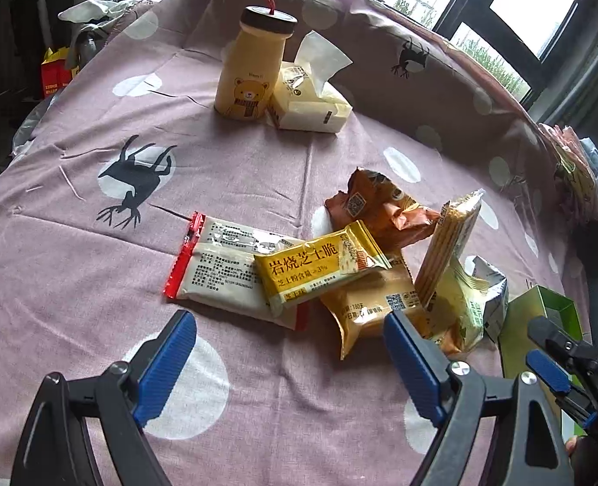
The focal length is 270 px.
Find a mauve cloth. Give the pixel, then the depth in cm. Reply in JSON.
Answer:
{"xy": [75, 228], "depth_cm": 14.8}

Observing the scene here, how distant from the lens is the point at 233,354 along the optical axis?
154mm

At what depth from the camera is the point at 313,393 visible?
154 millimetres

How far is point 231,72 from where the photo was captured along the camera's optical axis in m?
0.244

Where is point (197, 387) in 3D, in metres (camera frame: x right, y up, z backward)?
(-0.060, -0.086, -0.133)

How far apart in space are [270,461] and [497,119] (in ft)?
2.359

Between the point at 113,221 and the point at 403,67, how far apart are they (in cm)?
52.8

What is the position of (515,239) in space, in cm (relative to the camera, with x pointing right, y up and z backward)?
(42.7, 0.7, -39.4)

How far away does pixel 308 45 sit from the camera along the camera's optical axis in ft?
0.933

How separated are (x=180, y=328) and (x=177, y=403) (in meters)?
0.069

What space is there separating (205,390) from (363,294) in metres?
0.123

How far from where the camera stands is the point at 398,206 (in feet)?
0.680

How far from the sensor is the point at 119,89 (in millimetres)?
244

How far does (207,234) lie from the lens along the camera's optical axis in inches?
7.29

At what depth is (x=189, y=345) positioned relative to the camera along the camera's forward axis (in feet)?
0.331

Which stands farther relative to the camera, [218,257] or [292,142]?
[292,142]

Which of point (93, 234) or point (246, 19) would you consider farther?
point (246, 19)

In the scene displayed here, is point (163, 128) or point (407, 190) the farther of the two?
point (407, 190)
